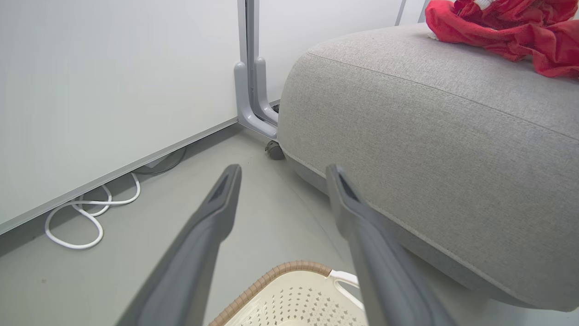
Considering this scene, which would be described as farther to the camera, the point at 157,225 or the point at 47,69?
the point at 157,225

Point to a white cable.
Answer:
(75,226)

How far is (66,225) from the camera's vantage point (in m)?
0.469

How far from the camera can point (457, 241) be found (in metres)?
0.318

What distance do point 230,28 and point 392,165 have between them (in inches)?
19.68

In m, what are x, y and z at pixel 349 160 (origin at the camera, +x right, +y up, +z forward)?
(0.106, 0.005, 0.393)

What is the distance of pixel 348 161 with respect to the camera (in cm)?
39.8

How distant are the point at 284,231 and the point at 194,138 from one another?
35.5 cm

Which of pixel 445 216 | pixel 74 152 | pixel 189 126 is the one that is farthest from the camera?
pixel 189 126

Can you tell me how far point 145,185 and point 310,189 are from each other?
42.5cm

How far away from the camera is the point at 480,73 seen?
28.2cm

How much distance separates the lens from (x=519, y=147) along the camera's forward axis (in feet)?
0.778

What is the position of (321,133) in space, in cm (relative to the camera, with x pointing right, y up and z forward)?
(6.0, 5.5, 41.4)

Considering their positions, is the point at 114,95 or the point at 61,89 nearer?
the point at 61,89

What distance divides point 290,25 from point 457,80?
1.845ft

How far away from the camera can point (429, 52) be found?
0.333 metres

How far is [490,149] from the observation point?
0.830 ft

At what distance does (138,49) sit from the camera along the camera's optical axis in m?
0.417
